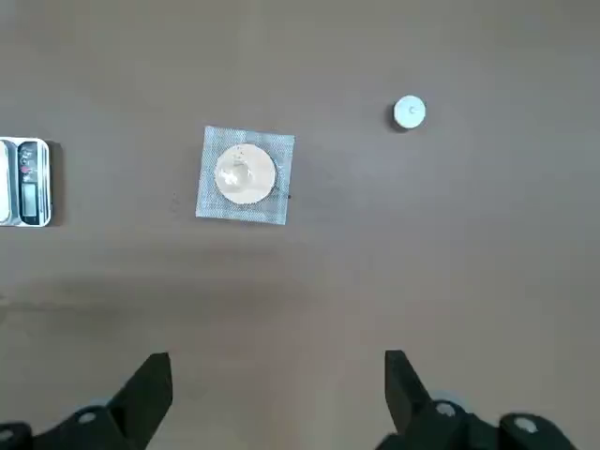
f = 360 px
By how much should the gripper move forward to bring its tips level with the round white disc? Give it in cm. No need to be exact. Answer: approx. 36 cm
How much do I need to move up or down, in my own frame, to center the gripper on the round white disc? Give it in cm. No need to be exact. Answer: up 9 cm
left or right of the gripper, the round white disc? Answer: left
